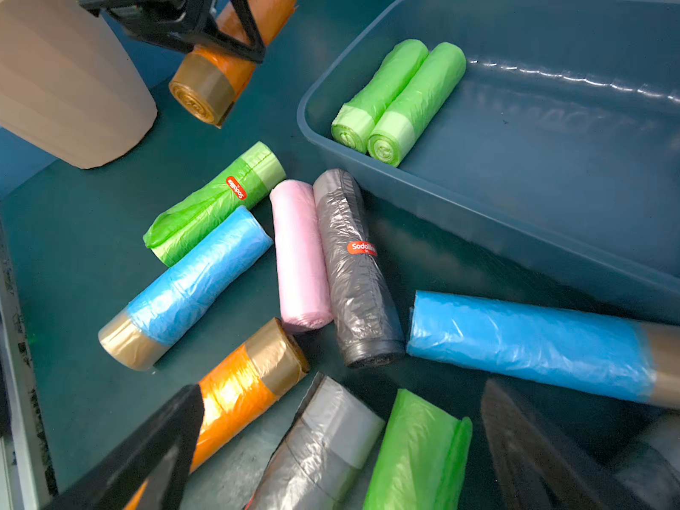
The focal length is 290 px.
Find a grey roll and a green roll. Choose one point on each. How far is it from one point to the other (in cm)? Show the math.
Grey roll: at (321, 451), depth ≈ 16.4 cm
Green roll: at (416, 455), depth ≈ 15.6 cm
Gap in the image plane ≈ 5.2 cm
Depth gap = 16.4 − 15.6 = 0.8 cm
Straight-line distance = √(gap in the image plane² + depth gap²) = √(5.2² + 0.8²) = 5.3 cm
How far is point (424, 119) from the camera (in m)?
0.291
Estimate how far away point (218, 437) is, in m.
0.192
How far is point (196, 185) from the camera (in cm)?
37.0
